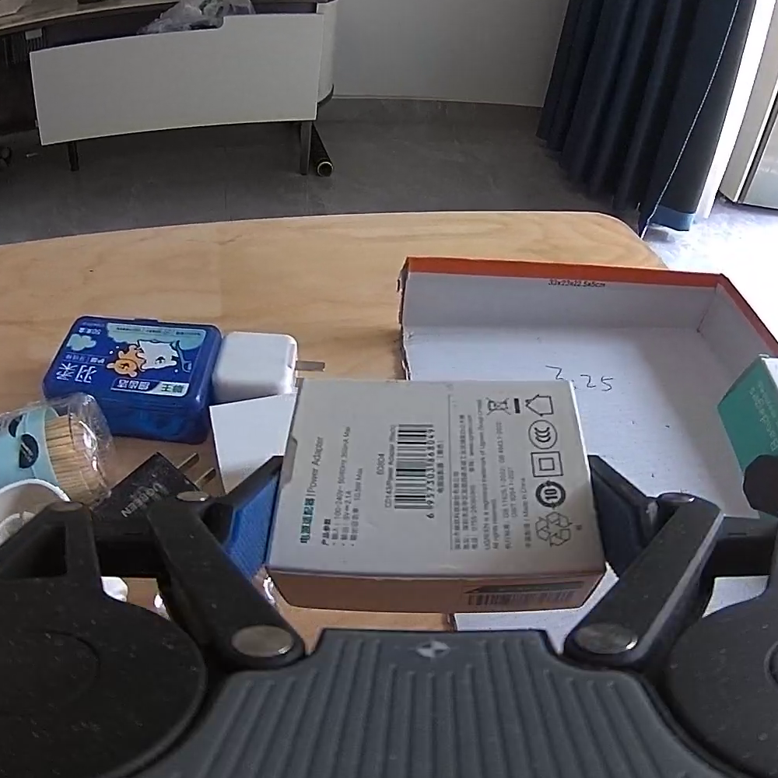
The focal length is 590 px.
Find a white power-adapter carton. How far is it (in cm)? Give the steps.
Position in the image: (436, 474)
Endpoints: (278, 495), (593, 498)
Apparent span = sqrt((593 - 278)**2 + (498 - 495)**2) = 315 px
Physical span ~ 6.6 cm
Distance = focal length * physical span / apparent span = 590 * 6.6 / 315 = 12.4 cm
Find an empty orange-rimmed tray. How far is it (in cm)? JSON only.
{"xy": [744, 318], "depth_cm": 30.3}
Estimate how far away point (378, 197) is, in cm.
112.7
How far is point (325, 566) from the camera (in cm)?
10.6
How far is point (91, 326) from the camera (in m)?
0.23
